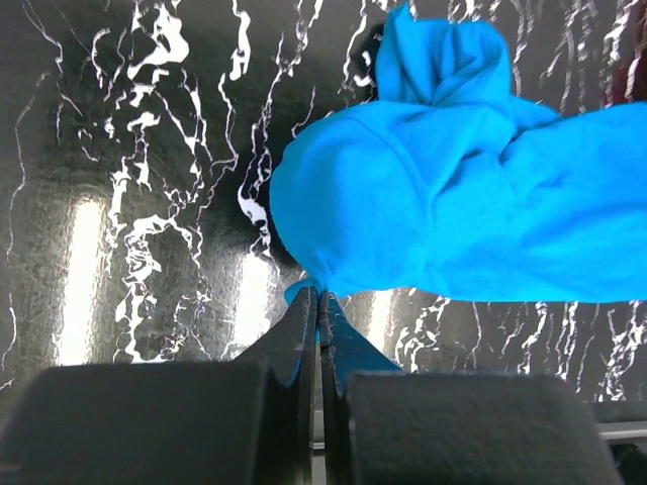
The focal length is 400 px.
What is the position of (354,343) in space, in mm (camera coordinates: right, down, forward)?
(7, 22, 91)

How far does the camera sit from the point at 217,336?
325 millimetres

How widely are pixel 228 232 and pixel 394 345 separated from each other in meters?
0.195

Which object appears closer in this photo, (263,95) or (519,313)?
(263,95)

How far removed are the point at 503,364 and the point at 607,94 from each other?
34.3 cm

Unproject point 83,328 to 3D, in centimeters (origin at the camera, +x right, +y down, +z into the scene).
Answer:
(-17.8, 6.1, 28.8)

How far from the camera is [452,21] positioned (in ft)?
1.230

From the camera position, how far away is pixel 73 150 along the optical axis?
0.903 ft

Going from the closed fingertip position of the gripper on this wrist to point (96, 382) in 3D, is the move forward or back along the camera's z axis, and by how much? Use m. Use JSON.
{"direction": "back", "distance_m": 0.116}

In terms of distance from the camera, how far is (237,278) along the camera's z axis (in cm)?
32.6

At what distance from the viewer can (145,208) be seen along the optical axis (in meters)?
0.296

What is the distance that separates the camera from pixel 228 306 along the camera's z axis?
1.071 feet

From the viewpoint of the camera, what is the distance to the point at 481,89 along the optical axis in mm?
327

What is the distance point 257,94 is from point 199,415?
1.051ft

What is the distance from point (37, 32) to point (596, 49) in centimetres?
54.9

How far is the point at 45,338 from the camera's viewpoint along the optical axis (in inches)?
11.04

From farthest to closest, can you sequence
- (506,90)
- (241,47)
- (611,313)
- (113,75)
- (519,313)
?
(611,313) > (519,313) > (506,90) > (241,47) > (113,75)

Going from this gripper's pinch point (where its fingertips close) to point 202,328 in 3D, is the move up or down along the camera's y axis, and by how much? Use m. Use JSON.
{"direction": "down", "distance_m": 0.048}

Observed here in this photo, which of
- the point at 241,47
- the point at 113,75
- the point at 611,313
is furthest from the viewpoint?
the point at 611,313

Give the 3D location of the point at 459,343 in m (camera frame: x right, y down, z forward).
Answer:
(0.143, 0.103, 0.419)

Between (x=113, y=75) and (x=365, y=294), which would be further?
(x=365, y=294)

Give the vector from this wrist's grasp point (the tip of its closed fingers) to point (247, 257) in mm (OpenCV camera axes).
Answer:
(-63, -10, 178)

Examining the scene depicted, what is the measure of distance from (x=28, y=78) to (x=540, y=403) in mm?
340

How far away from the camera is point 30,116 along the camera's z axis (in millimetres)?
264

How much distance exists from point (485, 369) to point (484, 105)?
28.0cm

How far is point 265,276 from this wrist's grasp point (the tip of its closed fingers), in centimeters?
19.2

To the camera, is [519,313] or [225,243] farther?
[519,313]
